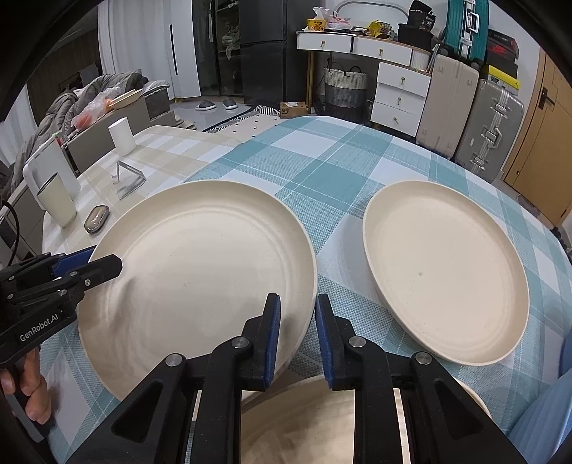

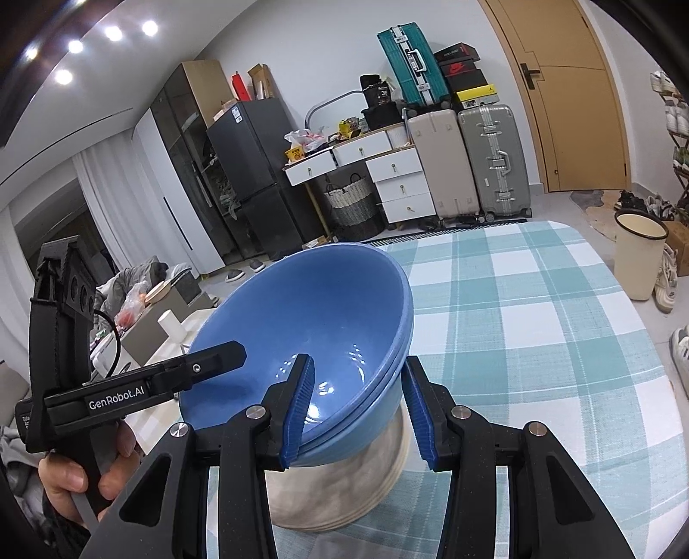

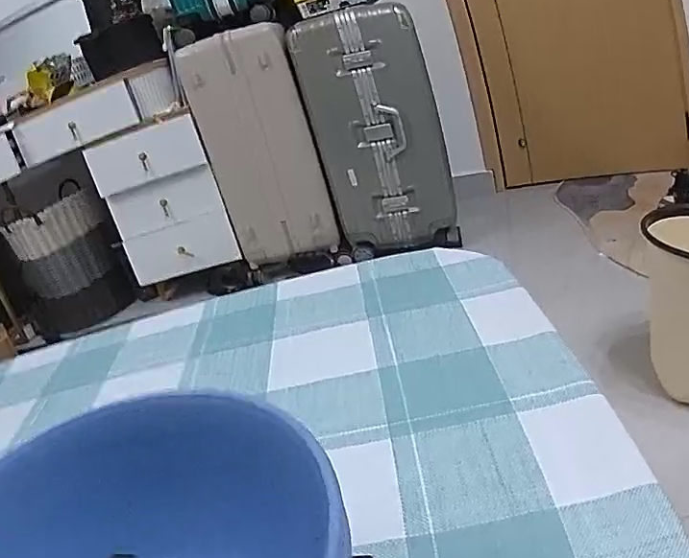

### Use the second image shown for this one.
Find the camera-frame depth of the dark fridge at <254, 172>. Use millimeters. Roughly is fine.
2058

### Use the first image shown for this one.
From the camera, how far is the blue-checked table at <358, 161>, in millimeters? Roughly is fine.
294

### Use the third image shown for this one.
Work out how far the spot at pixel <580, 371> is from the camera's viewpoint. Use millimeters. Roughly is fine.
371

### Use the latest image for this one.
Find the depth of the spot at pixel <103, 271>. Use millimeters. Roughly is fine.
2033

